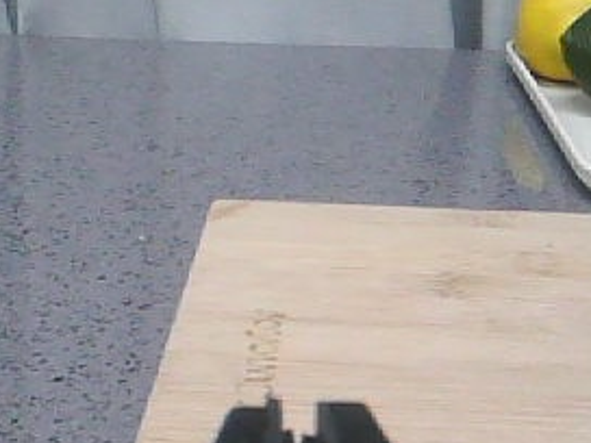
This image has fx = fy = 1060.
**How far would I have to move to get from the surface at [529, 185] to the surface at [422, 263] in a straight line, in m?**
0.130 metres.

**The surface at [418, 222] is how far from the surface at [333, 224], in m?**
0.030 metres.

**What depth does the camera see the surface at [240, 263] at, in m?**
0.337 metres.

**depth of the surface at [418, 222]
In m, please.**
0.371 metres.

